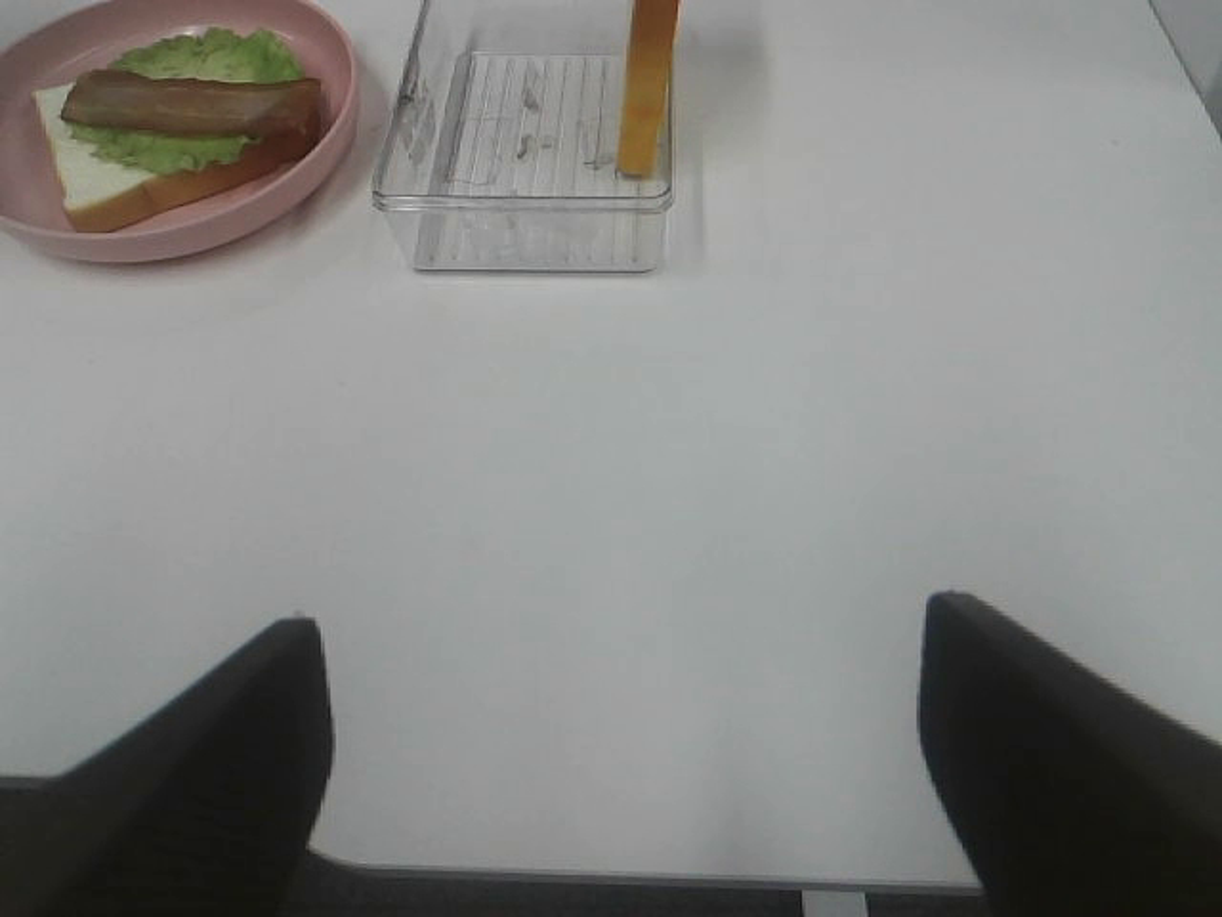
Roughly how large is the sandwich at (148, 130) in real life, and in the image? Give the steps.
Actual span ~ 12.5 cm
Opposite edges: (56, 164), (302, 75)
Span in the image = sqrt((302 - 56)**2 + (164 - 75)**2) = 262 px
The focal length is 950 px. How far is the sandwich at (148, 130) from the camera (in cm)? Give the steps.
Distance from the camera = focal length * actual span / span in the image = 950 * 12.5 / 262 = 45.3 cm
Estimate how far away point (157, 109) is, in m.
0.462
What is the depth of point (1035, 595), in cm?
35.0
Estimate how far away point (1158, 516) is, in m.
0.366
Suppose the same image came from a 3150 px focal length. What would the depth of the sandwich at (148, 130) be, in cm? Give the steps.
Distance from the camera = focal length * actual span / span in the image = 3150 * 12.5 / 262 = 150.3 cm
